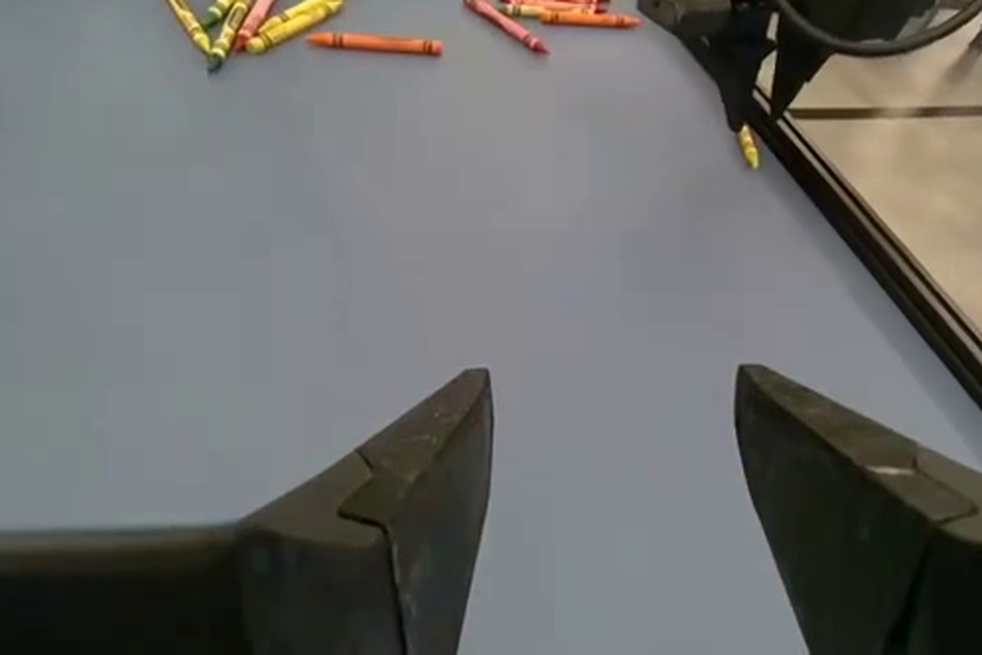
left/right distance from the fingertips to the orange crayon @ (359, 42)

Left by 0.144 m.

Please tell me how far I should go up or down in the gripper's own frame to center on the orange crayon @ (359, 42).

Up by 0.064 m.

By how much should the gripper move forward to bring its tips level with the orange crayon @ (359, 42)?

0.376 m.

